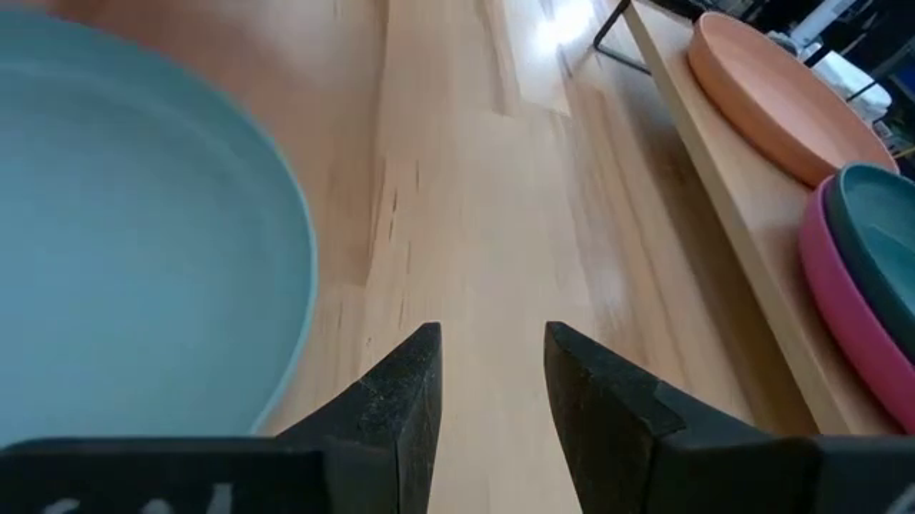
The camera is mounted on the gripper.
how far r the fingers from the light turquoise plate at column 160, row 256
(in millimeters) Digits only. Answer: 118
